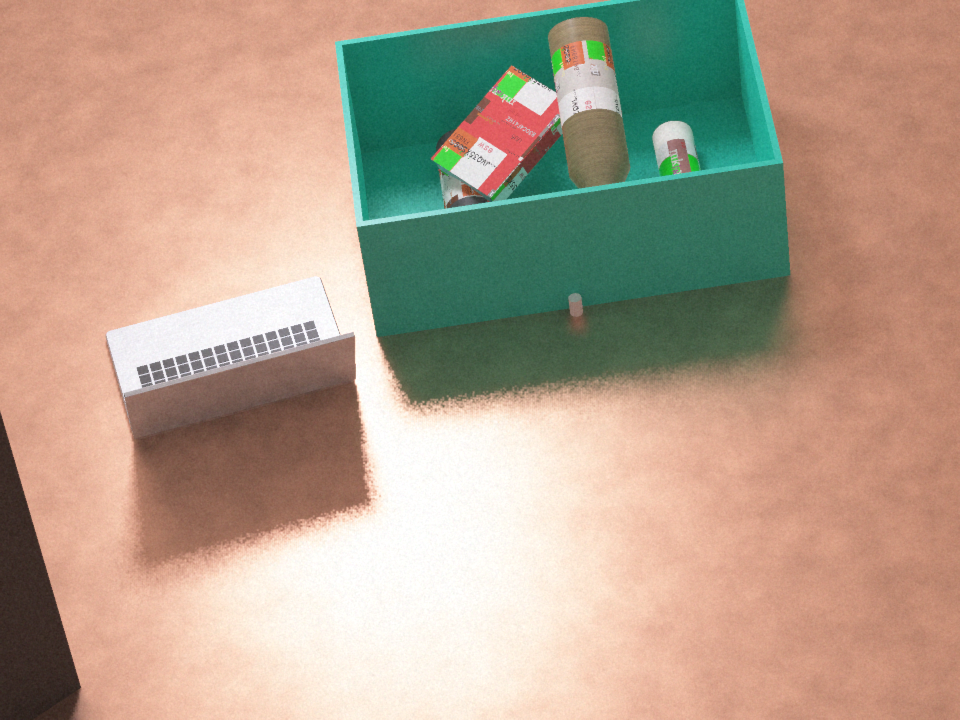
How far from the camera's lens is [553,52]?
5296mm

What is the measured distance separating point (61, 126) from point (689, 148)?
39.01 inches

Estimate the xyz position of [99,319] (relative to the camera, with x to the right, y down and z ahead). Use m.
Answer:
(-0.554, -0.059, 5.344)

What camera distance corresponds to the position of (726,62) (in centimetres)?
547.6

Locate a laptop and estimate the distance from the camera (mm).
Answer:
(226,345), 5262 mm

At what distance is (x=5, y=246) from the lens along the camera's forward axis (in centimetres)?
547.5

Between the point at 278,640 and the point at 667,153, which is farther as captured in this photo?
the point at 667,153

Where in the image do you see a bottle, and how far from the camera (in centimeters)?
(588,102), 522.4 centimeters

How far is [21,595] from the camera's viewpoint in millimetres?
4685

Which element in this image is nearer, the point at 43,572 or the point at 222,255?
the point at 43,572

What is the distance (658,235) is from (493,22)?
1.453 feet

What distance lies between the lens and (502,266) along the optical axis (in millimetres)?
5184

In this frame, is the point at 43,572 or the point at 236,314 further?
the point at 236,314

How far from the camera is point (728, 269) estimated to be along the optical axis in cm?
523.4

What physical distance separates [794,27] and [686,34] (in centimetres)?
26.8

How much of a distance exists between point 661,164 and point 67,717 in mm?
1236

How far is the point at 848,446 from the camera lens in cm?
501.4

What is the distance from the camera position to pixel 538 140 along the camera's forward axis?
5.309 metres

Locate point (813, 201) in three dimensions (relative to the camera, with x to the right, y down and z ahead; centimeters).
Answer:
(48.7, -23.1, 535.6)
